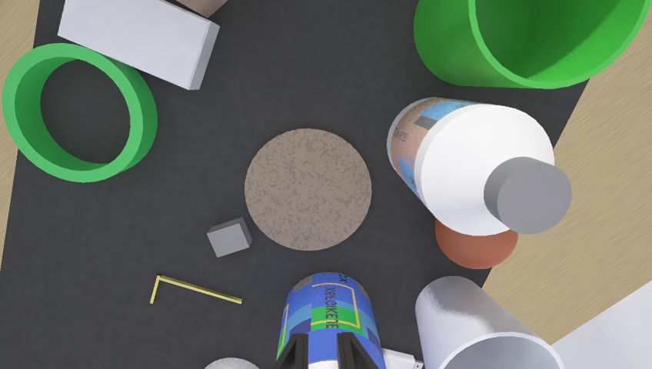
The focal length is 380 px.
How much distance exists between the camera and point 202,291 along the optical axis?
0.313 metres

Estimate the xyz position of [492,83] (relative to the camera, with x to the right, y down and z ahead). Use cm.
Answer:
(9.1, -5.6, 20.7)

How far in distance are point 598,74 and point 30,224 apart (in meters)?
0.449

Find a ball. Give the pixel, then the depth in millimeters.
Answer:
(475,247), 252 millimeters

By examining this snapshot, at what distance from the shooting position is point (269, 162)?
11.24 inches

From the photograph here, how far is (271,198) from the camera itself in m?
0.293

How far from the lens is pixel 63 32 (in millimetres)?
239

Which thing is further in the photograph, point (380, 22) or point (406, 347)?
point (406, 347)

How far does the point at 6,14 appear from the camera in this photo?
0.259 m

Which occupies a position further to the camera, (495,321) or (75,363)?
(75,363)

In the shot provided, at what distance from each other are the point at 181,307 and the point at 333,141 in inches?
7.56

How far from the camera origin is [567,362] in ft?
4.231

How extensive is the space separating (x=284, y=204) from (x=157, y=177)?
0.100 metres

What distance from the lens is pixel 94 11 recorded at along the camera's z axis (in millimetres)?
236

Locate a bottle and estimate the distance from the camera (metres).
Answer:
[479, 166], 0.168 metres

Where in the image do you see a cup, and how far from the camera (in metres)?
[471, 320], 0.246 metres

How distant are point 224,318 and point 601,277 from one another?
324 millimetres

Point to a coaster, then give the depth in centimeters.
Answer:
(307,189), 29.2 centimeters

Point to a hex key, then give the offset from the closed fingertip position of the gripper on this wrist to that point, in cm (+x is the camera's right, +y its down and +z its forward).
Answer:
(188,286), offset (-11.2, 3.0, 18.3)

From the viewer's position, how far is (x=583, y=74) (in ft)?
0.587

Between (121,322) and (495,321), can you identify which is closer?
(495,321)

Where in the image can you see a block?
(230, 237)

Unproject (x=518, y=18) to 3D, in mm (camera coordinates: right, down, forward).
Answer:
(134, -116, 262)
